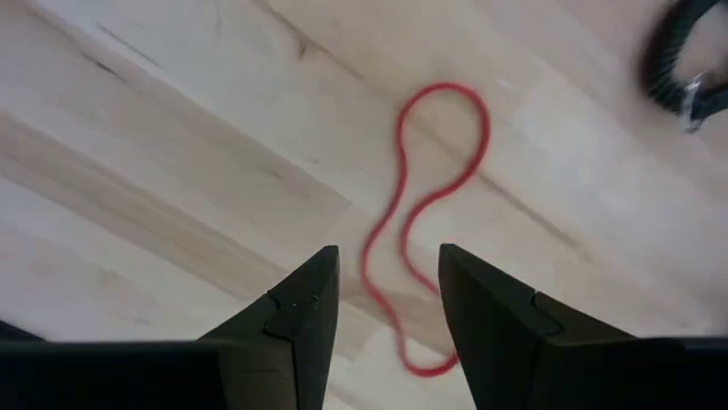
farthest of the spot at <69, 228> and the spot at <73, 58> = the spot at <69, 228>
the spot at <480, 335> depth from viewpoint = 8.1 centimetres
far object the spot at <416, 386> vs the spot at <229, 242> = the spot at <416, 386>
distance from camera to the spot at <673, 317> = 19.4 centimetres
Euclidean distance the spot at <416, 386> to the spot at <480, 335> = 14.5 centimetres
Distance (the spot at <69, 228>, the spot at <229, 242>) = 7.3 centimetres
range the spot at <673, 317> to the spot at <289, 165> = 21.3 centimetres
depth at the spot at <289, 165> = 16.3 centimetres
